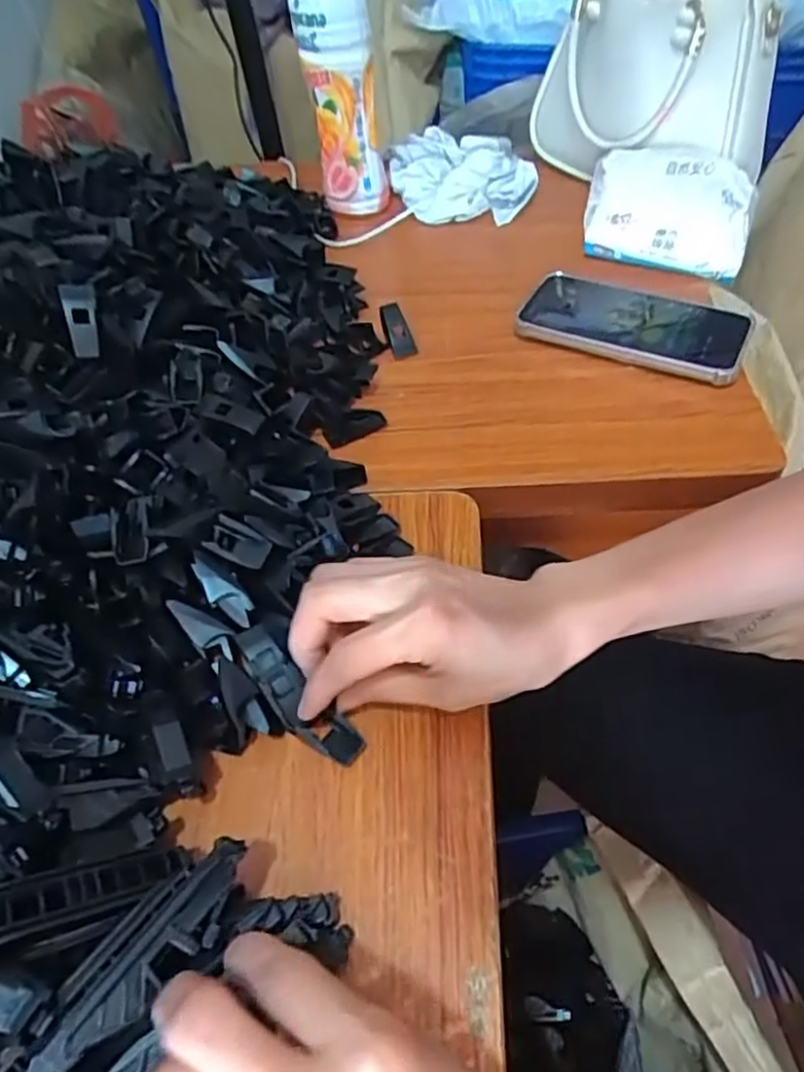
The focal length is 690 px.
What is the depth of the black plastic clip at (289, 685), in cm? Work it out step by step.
Opposite edges: (250, 627), (346, 766)
Actual size across the line of sight ≈ 8.1 cm
Apparent size = sqrt((346 - 250)^2 + (766 - 627)^2) = 169 px
Distance from the camera = focal length * actual size / apparent size = 690 * 8.1 / 169 = 33.1 cm
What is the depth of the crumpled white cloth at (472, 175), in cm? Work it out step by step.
Opposite edges: (388, 173), (538, 175)
Actual size across the line of sight ≈ 14.9 cm
Apparent size = sqrt((538 - 388)^2 + (175 - 173)^2) = 150 px
Distance from the camera = focal length * actual size / apparent size = 690 * 14.9 / 150 = 68.5 cm
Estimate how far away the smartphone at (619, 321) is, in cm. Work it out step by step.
Opposite edges: (527, 299), (744, 353)
Actual size across the line of sight ≈ 16.9 cm
Apparent size = sqrt((744 - 527)^2 + (353 - 299)^2) = 224 px
Distance from the camera = focal length * actual size / apparent size = 690 * 16.9 / 224 = 52.1 cm
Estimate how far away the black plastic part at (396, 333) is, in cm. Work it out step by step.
Opposite edges: (384, 304), (408, 357)
Actual size across the line of sight ≈ 4.4 cm
Apparent size = sqrt((408 - 384)^2 + (357 - 304)^2) = 58 px
Distance from the camera = focal length * actual size / apparent size = 690 * 4.4 / 58 = 52.3 cm
